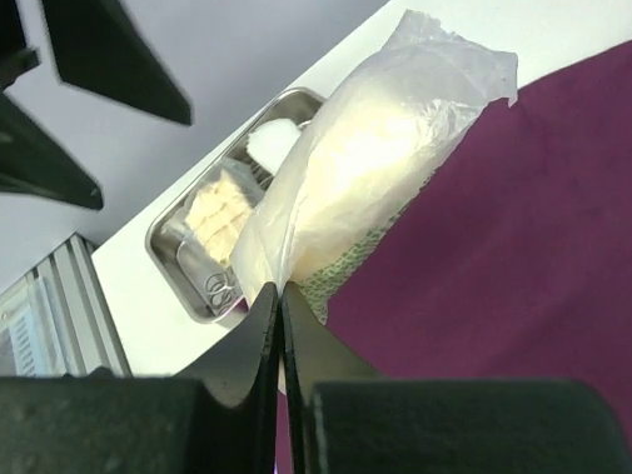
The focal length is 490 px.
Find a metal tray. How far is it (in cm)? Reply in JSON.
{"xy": [205, 287], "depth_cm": 49.4}
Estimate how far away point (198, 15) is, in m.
0.537
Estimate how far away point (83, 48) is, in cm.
22.6
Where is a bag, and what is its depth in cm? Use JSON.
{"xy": [403, 110], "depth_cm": 13.4}
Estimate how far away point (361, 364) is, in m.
0.090
